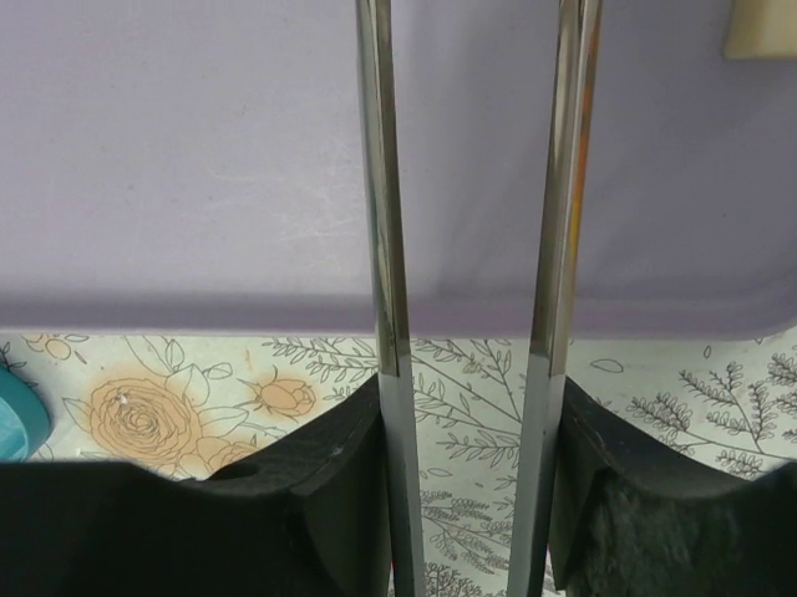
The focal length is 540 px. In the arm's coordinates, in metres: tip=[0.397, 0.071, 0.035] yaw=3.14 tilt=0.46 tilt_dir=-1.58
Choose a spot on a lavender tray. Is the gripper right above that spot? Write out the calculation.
Lavender tray: at (152, 174)
Spot straight below the gripper: (472, 335)
Error right in the image ≈ -0.091 m
Error up in the image ≈ 0.051 m
Image right, in the arm's axes = (cos(yaw), sin(yaw)) = (cos(3.14), sin(3.14)) = (-1.000, 0.002)
Image up, in the arm's axes = (-sin(yaw), cos(yaw)) = (-0.002, -1.000)
Move = error right × image right + error up × image up = -0.091 × (-1.000, 0.002) + 0.051 × (-0.002, -1.000) = (0.091, -0.051) m
Goal = tip + move = (0.397, 0.071) + (0.091, -0.051) = (0.488, 0.020) m
Length of the move = √(0.091² + (-0.051)²) = 0.104 m
Lined up (within 0.02 m)? 0.104 ≥ 0.02, so no
